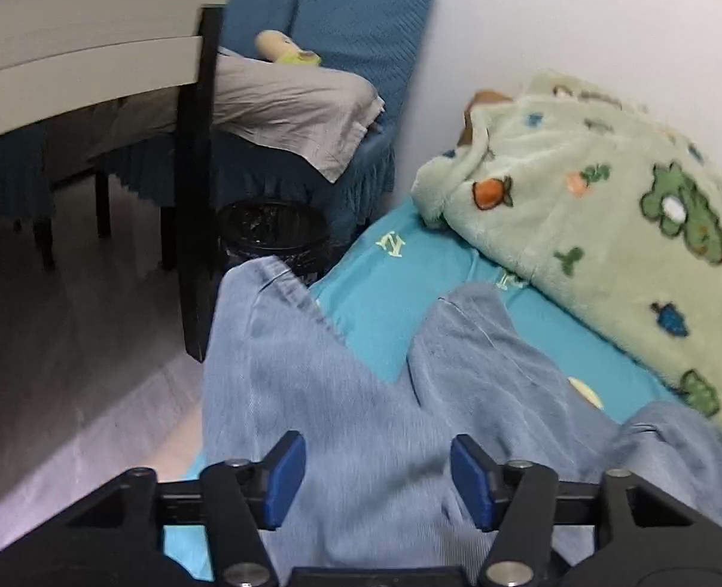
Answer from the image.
need distance the white wall at pixel 638,7 to the turquoise sheet at pixel 399,294
Answer in centimetres.
94.6 centimeters
need distance the surface at 87,148 to the green cartoon-print blanket at pixel 638,240
Answer in centimetres.
108.2 centimeters
need distance the surface at 325,97 to the surface at 624,94
Answer in centimetres.
70.4 centimeters
need distance the surface at 114,244 to the surface at 338,6
Answer in centimetres.
87.3 centimeters
need distance the surface at 652,139 to the surface at 607,160
Answer in centimetres.
14.4 centimeters
From the camera's point of view, is the white wall at pixel 638,7 more than 40 centimeters away? (Y/N)
Y
